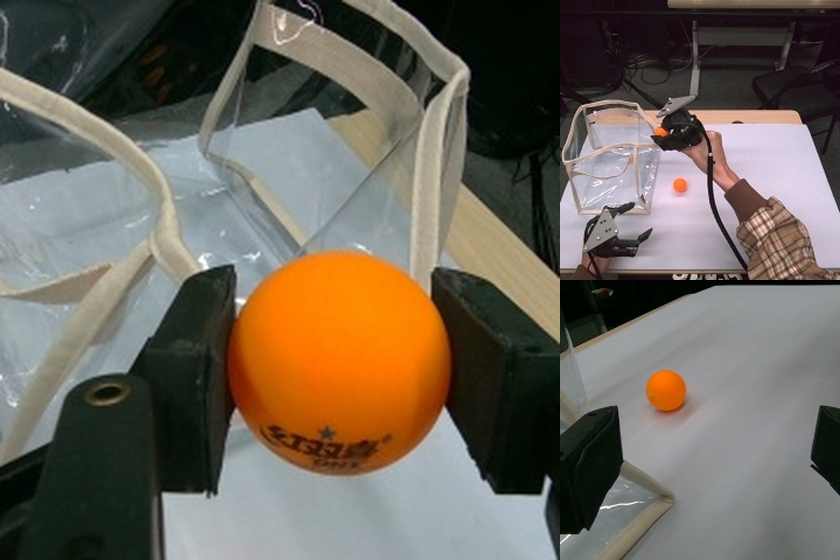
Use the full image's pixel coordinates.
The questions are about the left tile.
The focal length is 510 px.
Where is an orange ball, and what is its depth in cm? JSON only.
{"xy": [335, 357], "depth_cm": 8.1}
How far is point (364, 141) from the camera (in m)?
0.50
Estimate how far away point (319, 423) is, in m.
0.08
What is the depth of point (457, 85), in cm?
19.4
